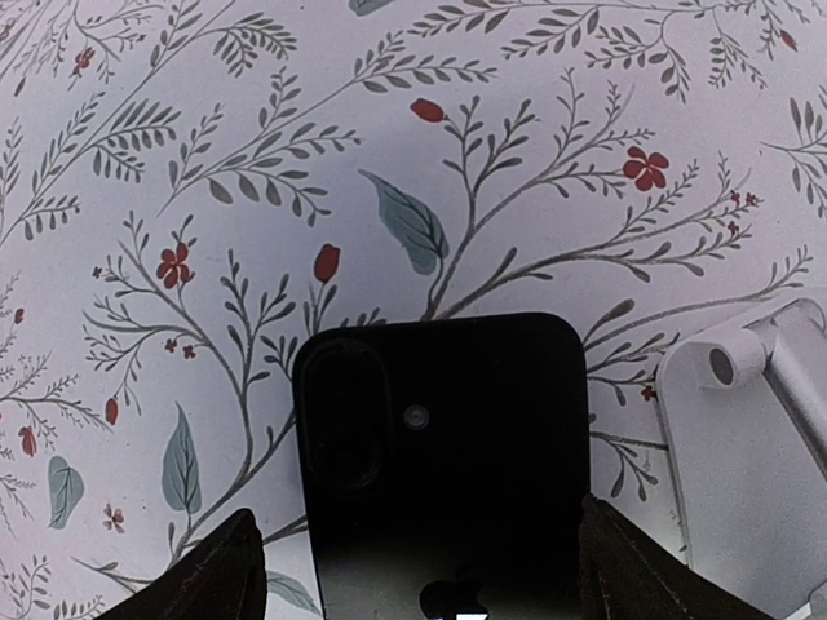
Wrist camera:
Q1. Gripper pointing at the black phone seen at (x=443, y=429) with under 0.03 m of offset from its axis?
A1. yes

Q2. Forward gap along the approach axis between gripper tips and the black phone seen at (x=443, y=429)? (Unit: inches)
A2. 0.6 in

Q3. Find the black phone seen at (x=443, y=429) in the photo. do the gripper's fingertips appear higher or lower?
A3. lower

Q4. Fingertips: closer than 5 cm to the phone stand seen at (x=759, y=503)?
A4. no

